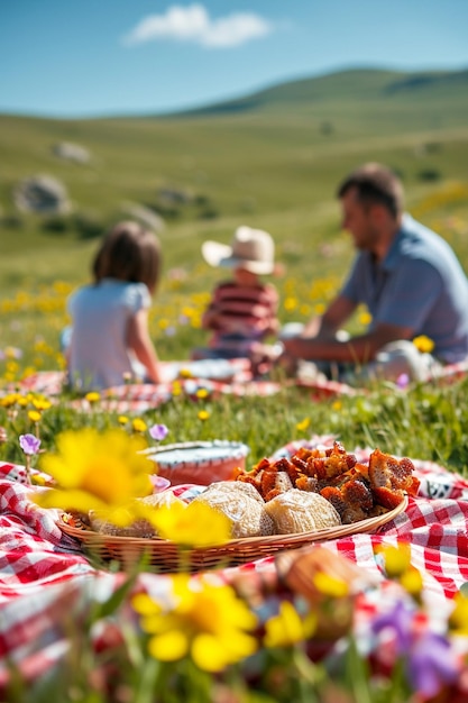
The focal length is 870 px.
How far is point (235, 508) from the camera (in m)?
2.439
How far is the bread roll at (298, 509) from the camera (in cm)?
247.3
